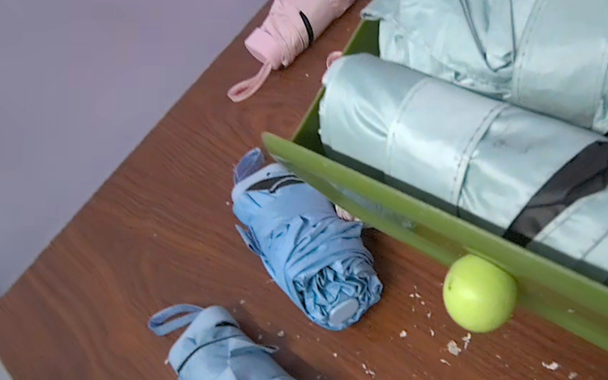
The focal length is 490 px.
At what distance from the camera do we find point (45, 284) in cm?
58.2

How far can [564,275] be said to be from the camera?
11.3 centimetres

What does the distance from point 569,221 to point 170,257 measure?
1.435 ft

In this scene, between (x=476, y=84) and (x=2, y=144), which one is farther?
(x=2, y=144)

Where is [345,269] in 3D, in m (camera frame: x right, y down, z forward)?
(0.032, 0.051, 0.331)

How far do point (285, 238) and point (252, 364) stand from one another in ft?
0.277

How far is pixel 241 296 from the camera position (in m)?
0.433

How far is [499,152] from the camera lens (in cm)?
13.3

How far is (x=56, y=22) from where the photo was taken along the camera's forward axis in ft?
1.985

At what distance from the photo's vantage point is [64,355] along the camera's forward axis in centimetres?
50.3

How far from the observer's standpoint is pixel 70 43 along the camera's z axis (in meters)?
0.616

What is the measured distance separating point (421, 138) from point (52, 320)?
1.644ft

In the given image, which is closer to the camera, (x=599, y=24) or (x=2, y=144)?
(x=599, y=24)

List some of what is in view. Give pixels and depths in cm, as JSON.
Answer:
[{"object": "round green knob", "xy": [479, 291], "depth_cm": 14.0}]

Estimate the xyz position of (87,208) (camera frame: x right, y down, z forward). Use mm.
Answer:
(-241, 23, 634)

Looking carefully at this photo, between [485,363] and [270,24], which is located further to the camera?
[270,24]

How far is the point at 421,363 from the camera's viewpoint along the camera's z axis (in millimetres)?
317

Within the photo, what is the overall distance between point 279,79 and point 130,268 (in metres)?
0.251
